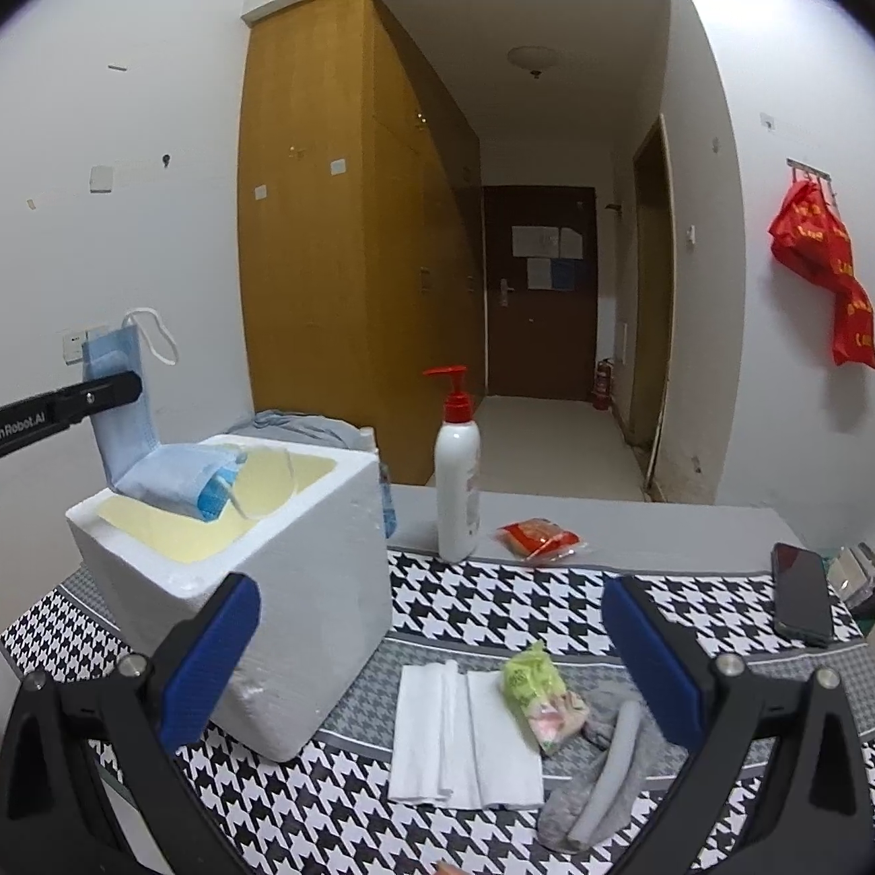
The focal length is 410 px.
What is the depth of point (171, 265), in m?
1.123
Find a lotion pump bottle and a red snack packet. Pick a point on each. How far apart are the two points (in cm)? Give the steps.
Lotion pump bottle: at (457, 471), depth ≈ 38.9 cm
Red snack packet: at (540, 538), depth ≈ 42.0 cm
Gap in the image plane ≈ 11.6 cm
Depth gap = 42.0 - 38.9 = 3.1 cm
Total distance = sqrt(gap in the image plane^2 + depth gap^2) = sqrt(11.6^2 + 3.1^2) = 12.0 cm
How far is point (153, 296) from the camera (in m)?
1.083
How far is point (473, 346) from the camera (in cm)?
325.7
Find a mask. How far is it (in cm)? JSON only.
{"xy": [159, 464], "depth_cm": 19.5}
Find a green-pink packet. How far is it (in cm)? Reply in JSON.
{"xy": [540, 696], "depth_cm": 22.9}
